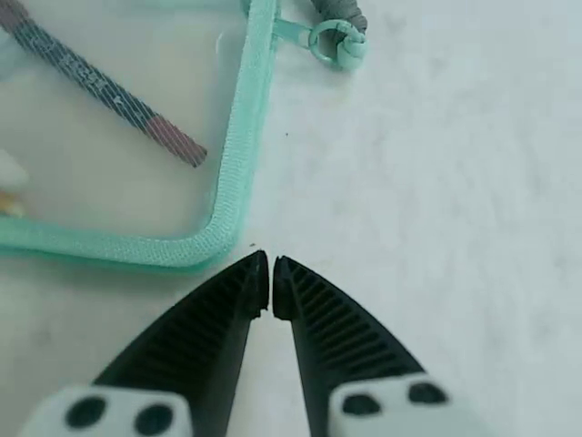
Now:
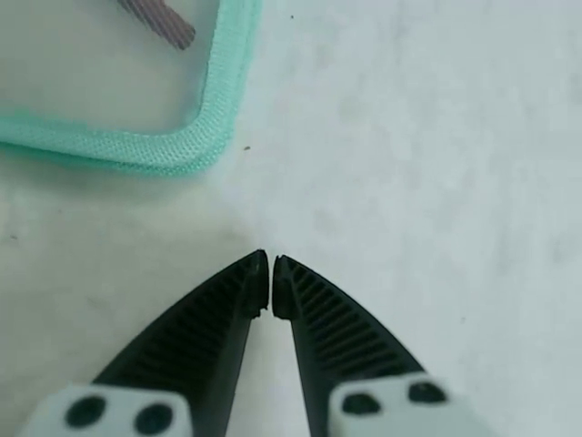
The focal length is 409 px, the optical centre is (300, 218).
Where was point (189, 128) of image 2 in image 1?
[202, 233]
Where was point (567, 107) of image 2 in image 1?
[532, 199]
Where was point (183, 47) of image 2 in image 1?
[196, 165]
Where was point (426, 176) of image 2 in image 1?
[414, 264]
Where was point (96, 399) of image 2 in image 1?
on the gripper
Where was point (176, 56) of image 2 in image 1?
[190, 173]
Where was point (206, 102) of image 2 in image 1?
[217, 211]
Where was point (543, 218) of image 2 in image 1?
[525, 298]
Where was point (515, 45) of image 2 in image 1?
[478, 149]
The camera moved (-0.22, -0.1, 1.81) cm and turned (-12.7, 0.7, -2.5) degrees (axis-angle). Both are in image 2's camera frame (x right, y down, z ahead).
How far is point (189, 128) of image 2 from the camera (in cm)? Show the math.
Same point in image 1: (202, 233)
Lens distortion: small
Without the rotation = (202, 233) rotated by (12.7, -0.7, 2.5) degrees = (196, 137)
Shift in y = 137 - 128 = 9 px, too small to triangulate
Depth ≈ 12.7 cm
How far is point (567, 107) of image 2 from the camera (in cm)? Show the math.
Same point in image 1: (532, 199)
Lens distortion: small
Without the rotation = (532, 199) rotated by (12.7, -0.7, 2.5) degrees = (536, 117)
Shift in x = 536 - 567 = -31 px
Pixels from centre = 536 - 300 = 236 px
Depth = (focal length * move right - pixels from centre * move ahead) / shift = (409 * (-0.22) - 236 * 1.81) / (-31) = (-89.98 - 427.16) / (-31) = -517.14 / (-31) = 16.7 cm
